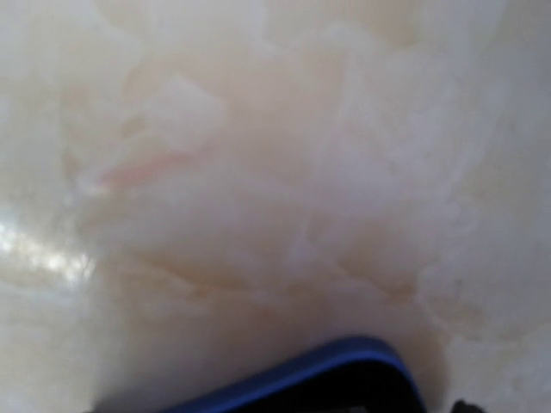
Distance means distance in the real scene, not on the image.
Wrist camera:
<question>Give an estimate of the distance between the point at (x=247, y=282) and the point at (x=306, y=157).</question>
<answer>2.7 centimetres</answer>
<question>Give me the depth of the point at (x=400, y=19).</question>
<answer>7.5 centimetres</answer>
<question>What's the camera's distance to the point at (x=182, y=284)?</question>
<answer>8.6 centimetres</answer>
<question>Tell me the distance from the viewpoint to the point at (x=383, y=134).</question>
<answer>8.0 centimetres</answer>
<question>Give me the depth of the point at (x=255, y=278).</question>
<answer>8.6 centimetres</answer>
